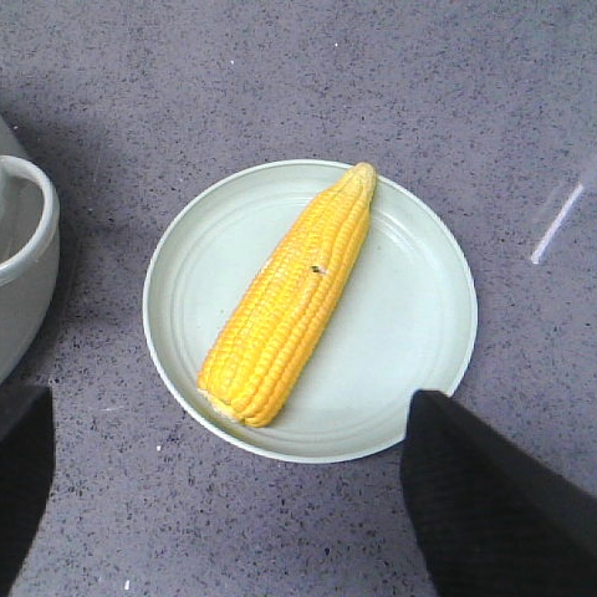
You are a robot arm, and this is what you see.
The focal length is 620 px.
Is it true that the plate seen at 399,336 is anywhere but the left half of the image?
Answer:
Yes.
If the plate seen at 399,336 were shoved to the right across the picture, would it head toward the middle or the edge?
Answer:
The edge.
